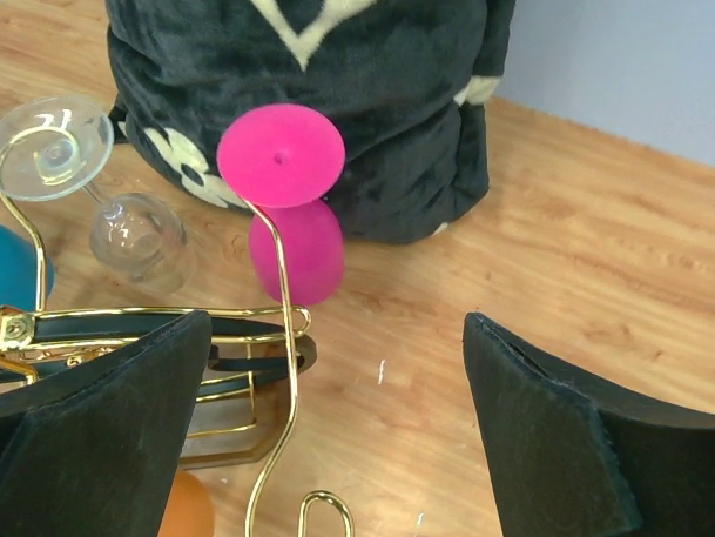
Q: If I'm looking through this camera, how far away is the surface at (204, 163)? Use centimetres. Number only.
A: 41.0
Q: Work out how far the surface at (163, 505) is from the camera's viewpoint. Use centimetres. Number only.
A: 11.5
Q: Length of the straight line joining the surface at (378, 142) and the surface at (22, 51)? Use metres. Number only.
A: 0.591
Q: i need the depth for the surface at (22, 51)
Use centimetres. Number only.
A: 63.4
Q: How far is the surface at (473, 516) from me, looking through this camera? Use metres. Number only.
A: 0.434
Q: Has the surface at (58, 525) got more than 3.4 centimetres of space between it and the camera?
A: yes
